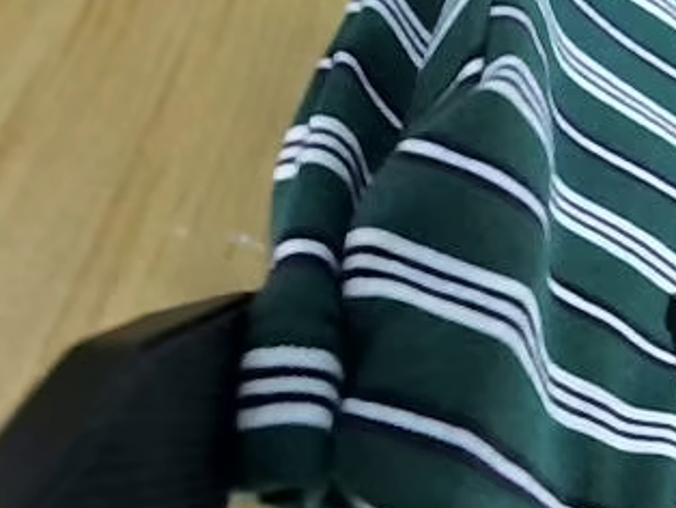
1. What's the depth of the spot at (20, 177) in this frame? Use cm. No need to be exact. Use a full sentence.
In this image, the depth of the spot at (20, 177) is roughly 12 centimeters.
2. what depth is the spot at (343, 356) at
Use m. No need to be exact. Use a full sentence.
The spot at (343, 356) is at a depth of 0.09 meters.
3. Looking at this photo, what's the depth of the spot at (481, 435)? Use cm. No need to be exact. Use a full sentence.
The camera is separated from the spot at (481, 435) by 9 centimeters.
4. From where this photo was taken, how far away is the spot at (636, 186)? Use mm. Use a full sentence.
The spot at (636, 186) sits 153 millimeters from the camera.
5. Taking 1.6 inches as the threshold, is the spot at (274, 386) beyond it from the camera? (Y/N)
Y.
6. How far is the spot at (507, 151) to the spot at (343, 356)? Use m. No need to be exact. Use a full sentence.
The real-world distance between the spot at (507, 151) and the spot at (343, 356) is approximately 0.04 meters.
